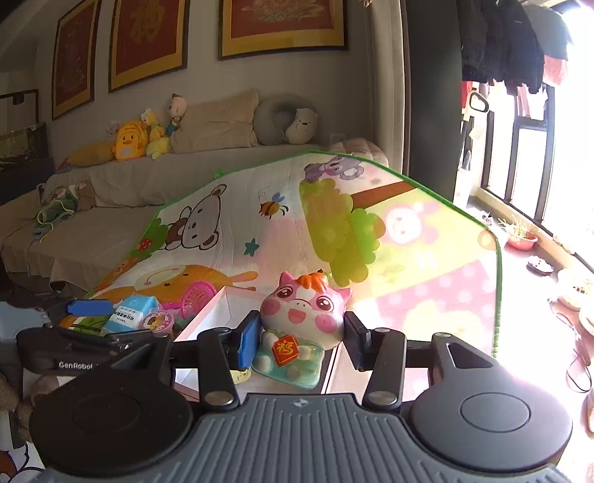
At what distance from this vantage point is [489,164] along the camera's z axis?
2.865 m

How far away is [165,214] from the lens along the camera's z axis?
0.904 meters

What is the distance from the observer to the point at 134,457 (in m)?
0.033

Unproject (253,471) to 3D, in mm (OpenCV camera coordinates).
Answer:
(-8, 38, 36)

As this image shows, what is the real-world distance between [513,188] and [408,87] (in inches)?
107.92

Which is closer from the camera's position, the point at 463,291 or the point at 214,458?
the point at 214,458

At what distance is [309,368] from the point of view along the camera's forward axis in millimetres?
122

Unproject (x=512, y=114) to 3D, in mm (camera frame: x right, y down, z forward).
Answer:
(2317, -1488, 2097)

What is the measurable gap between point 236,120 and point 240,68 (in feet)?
1.086

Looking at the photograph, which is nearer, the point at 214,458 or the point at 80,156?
the point at 214,458

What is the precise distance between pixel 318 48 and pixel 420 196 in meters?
1.102

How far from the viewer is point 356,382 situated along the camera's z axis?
33.6 cm

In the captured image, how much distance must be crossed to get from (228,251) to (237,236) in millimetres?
44

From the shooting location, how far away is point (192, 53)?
1.221 m

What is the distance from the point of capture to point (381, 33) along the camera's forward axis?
64.2 cm

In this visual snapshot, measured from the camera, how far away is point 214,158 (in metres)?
1.237

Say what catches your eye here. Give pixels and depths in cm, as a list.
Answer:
- open pink cardboard box (208,316): 39.3 cm
- pink glossy pig figurine (303,320): 12.8 cm

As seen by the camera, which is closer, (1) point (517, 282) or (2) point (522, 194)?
(1) point (517, 282)
